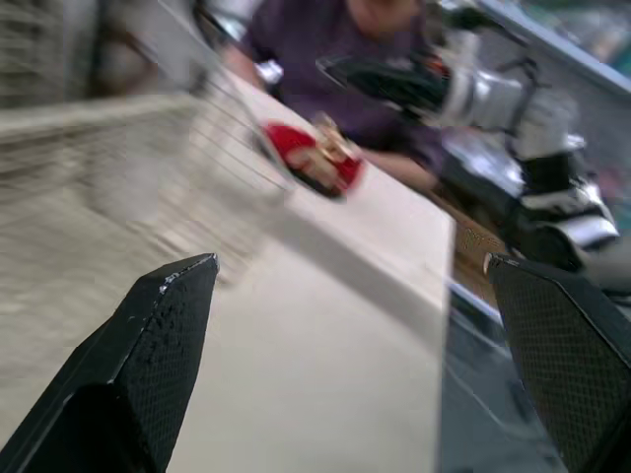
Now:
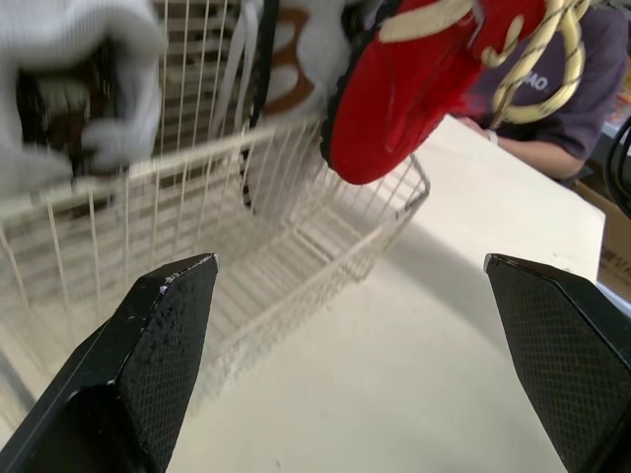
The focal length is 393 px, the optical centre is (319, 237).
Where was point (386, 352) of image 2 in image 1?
[260, 358]
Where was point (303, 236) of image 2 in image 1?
[166, 244]
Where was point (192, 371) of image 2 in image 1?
on the gripper
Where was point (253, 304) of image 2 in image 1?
hidden
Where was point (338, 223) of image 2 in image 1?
[206, 229]
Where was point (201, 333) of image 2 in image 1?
on the gripper
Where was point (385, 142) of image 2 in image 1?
moved
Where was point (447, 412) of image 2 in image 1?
[323, 412]
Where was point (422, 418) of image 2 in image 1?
[298, 422]
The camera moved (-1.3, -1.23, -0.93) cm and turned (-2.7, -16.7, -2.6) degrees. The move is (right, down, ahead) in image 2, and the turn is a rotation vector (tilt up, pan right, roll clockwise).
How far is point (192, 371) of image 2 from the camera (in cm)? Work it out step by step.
Same point in image 1: it moves with the camera, so can't triangulate
Estimated depth ≈ 8.1 cm
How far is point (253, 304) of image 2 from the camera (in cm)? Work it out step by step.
Same point in image 1: hidden, so can't triangulate
Estimated depth ≈ 25.5 cm
